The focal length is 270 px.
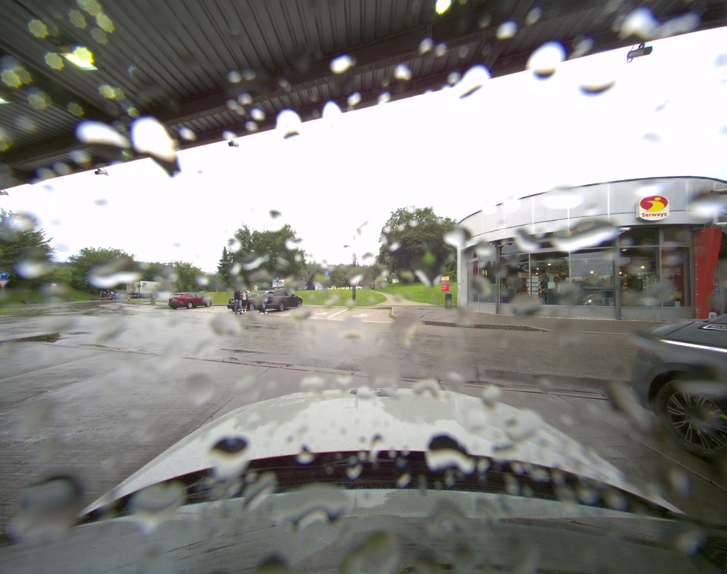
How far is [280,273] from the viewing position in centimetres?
5752

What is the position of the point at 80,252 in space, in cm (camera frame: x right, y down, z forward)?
(-5920, -661, 5580)

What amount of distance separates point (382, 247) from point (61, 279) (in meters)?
57.8

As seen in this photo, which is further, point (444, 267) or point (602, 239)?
point (444, 267)

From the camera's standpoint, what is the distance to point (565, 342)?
24.0ft

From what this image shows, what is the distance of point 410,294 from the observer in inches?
1152

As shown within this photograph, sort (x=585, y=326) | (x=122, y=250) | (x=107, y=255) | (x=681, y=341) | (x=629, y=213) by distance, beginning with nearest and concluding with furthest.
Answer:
(x=681, y=341), (x=585, y=326), (x=629, y=213), (x=107, y=255), (x=122, y=250)

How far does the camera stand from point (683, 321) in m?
2.56

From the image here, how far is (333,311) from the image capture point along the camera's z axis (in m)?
18.7

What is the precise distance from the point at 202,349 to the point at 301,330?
3786 mm

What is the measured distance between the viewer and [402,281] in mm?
53792

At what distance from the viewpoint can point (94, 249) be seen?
6183 centimetres

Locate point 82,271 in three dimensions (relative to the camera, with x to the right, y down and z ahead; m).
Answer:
(-55.56, -2.72, 52.85)

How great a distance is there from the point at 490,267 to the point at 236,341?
1951cm

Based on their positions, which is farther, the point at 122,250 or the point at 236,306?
the point at 122,250

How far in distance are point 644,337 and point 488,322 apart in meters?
7.65

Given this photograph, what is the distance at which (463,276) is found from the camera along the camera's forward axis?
16.8 meters

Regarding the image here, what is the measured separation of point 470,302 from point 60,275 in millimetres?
68643

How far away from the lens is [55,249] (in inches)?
1720

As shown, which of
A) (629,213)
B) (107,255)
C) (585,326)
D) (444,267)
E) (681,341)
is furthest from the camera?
(107,255)

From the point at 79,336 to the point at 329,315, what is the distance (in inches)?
409

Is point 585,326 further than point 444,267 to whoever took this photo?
No

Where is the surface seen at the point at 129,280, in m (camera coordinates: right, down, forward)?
(-54.63, -1.10, 62.04)
